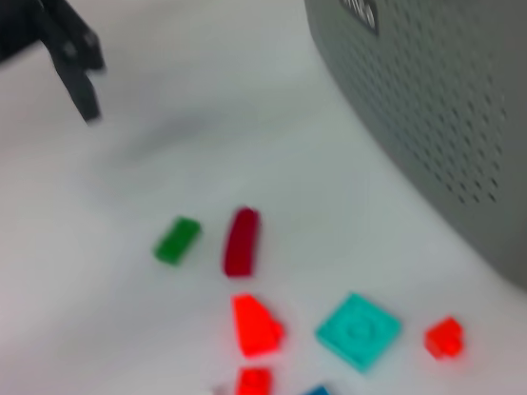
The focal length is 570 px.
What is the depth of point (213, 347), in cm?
31.4
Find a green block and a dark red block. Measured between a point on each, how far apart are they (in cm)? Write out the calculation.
Green block: pixel (177, 241), depth ≈ 36.0 cm
Dark red block: pixel (241, 241), depth ≈ 34.4 cm
Offset across the image ≈ 4.1 cm
Depth offset = 36.0 - 34.4 = 1.6 cm
Total distance = √(offset across the image² + depth offset²) = √(4.1² + 1.6²) = 4.4 cm
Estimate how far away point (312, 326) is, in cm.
30.9
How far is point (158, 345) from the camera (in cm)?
32.2
